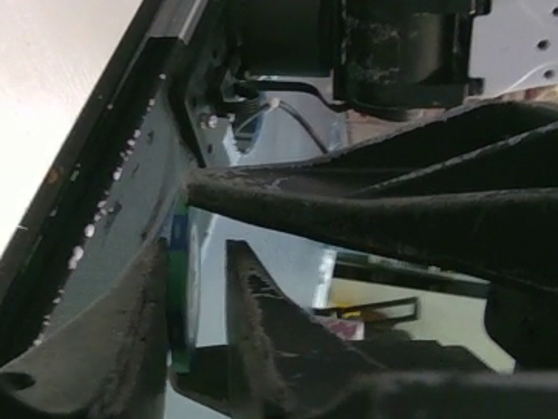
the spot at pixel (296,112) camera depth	60.6 cm
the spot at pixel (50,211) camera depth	28.0 cm
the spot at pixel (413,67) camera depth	37.5 cm
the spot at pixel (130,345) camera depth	8.5 cm
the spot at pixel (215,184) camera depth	13.3 cm
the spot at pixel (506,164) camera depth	13.9 cm
